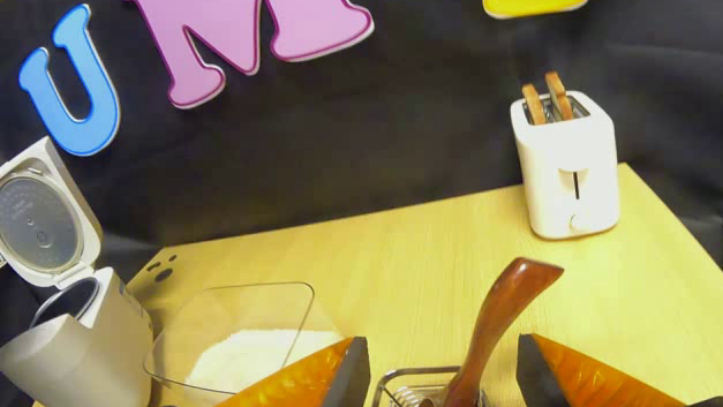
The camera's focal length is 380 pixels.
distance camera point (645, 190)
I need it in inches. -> 15.4 inches
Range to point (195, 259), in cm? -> 74.5 centimetres
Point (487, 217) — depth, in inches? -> 20.1 inches
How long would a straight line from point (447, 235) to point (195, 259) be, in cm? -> 55.0 centimetres
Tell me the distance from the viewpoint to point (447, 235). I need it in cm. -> 51.0 centimetres
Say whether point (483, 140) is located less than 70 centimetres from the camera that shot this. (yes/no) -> yes
